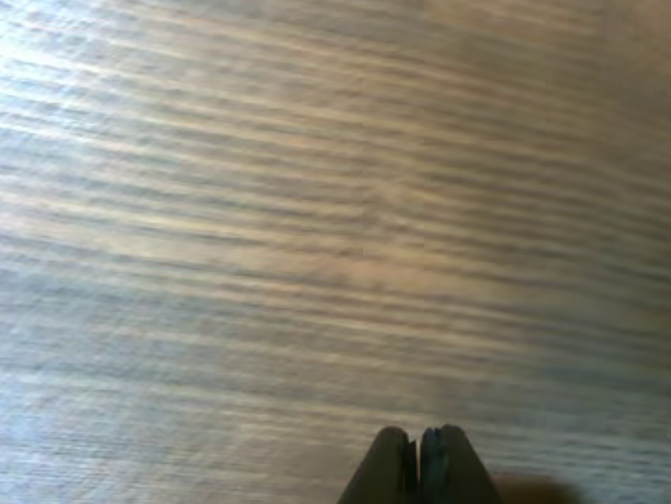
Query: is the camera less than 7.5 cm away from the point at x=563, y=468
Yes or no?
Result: No.
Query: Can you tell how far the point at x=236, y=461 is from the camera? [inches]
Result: 4.9 in.
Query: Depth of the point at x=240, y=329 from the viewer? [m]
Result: 0.119 m.
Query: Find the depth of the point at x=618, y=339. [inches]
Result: 4.8 in.
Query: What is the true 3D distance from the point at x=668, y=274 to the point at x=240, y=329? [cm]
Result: 8.6 cm.
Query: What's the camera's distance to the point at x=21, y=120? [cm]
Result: 11.2 cm.
